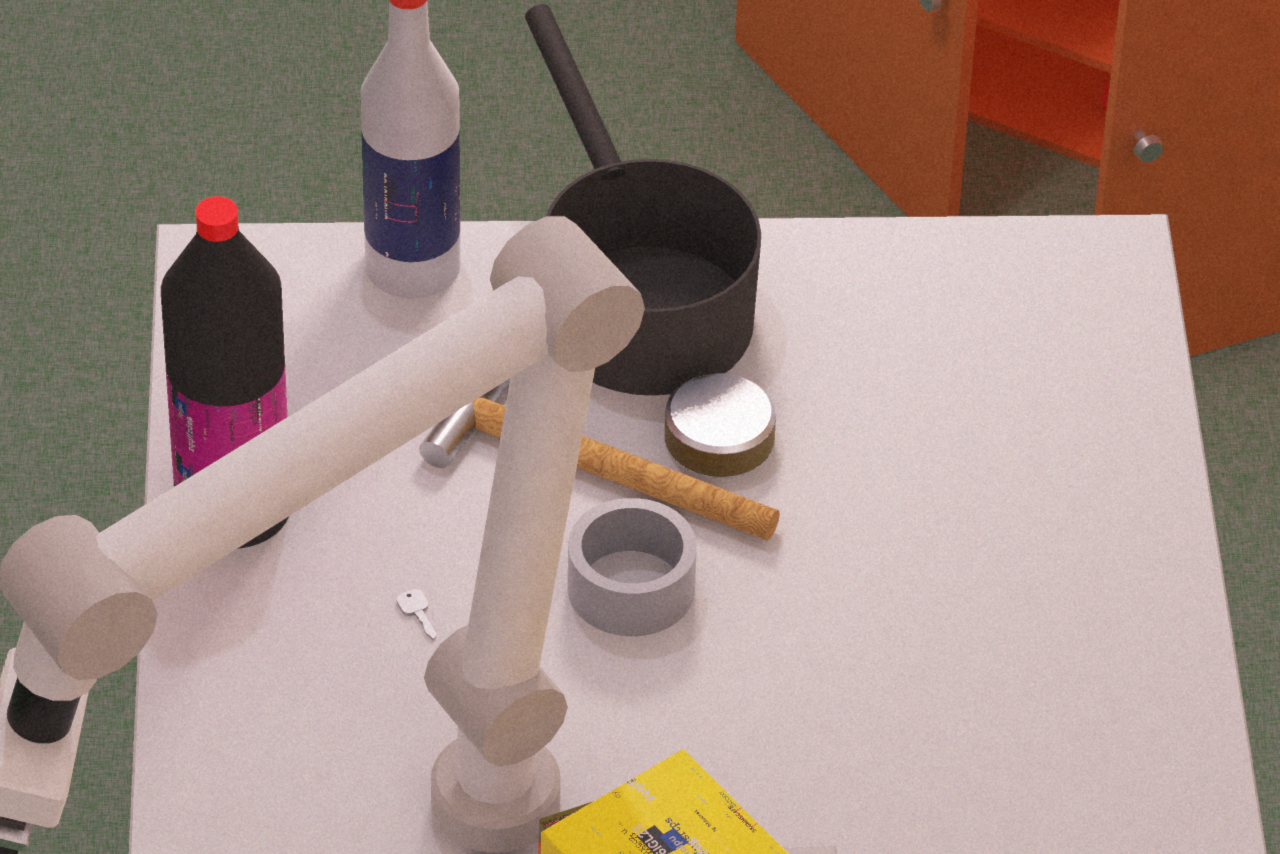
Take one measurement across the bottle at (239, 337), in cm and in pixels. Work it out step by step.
Real size ≈ 8.6 cm
Endpoints: (164, 343), (283, 335)
Apparent size = √((283 - 164)² + (343 - 335)²) = 119 px
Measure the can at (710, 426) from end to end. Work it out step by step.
Real size ≈ 8.4 cm
Endpoints: (665, 426), (775, 426)
Apparent size = 775 - 665 = 110 px
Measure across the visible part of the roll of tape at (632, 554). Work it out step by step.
Real size ≈ 10.6 cm
Endpoints: (632, 498), (632, 635)
Apparent size = 635 - 498 = 137 px
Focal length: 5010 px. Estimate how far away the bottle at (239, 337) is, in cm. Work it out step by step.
Depth = focal length × real size / apparent size = 5010 × 8.6 / 119 = 362.1 cm
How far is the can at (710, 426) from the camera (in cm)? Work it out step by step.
Depth = focal length × real size / apparent size = 5010 × 8.4 / 110 = 382.6 cm
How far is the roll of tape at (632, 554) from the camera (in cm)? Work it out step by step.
Depth = focal length × real size / apparent size = 5010 × 10.6 / 137 = 387.6 cm
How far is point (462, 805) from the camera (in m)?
3.561
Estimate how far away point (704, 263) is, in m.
3.990
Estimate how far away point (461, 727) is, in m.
3.504
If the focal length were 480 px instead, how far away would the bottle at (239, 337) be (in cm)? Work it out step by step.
Depth = focal length × real size / apparent size = 480 × 8.6 / 119 = 34.7 cm
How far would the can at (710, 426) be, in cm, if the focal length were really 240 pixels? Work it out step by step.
Depth = focal length × real size / apparent size = 240 × 8.4 / 110 = 18.3 cm
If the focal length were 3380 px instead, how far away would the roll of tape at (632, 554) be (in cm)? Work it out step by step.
Depth = focal length × real size / apparent size = 3380 × 10.6 / 137 = 261.5 cm
